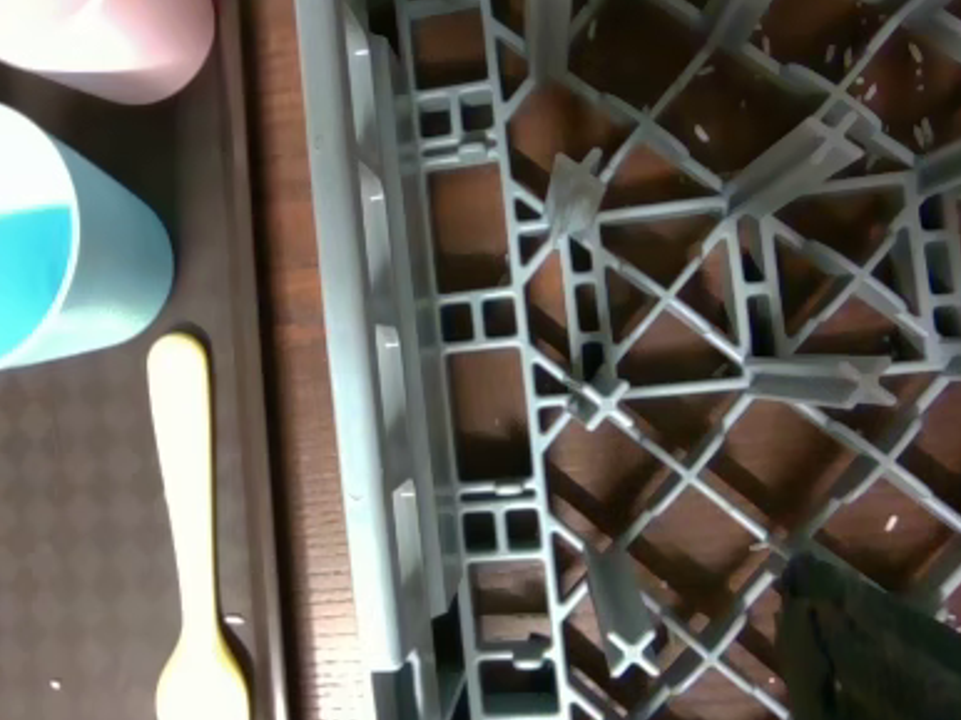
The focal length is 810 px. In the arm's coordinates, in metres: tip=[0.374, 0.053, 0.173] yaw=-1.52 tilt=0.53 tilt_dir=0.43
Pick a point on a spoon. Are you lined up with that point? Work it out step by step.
Spoon: pixel (202, 691)
Where the gripper would land: (475, 480)
Gap right in the image ≈ -0.095 m
Gap up in the image ≈ -0.077 m
Image right, in the arm's axes = (cos(yaw), sin(yaw)) = (cos(-1.52), sin(-1.52)) = (0.051, -0.999)
Image up, in the arm's axes = (-sin(yaw), cos(yaw)) = (0.999, 0.051)
Move = gap right × image right + gap up × image up = -0.095 × (0.051, -0.999) + (-0.077) × (0.999, 0.051) = (-0.082, 0.091) m
Goal = tip + move = (0.374, 0.053) + (-0.082, 0.091) = (0.292, 0.144) m
Length of the move = √((-0.082)² + 0.091²) = 0.122 m
Lined up (within 0.02 m)? 0.122 ≥ 0.02, so no
